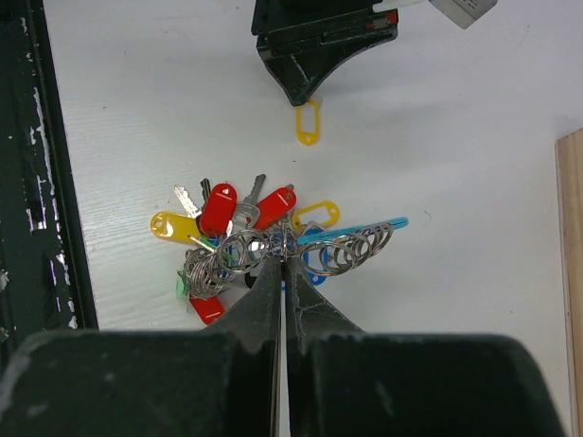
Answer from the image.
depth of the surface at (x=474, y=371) Estimated at 3.2 centimetres.
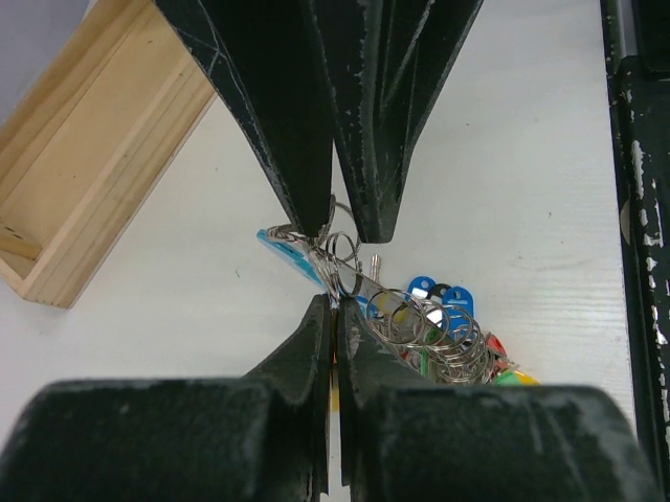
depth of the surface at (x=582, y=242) Estimated at 28.8 centimetres.
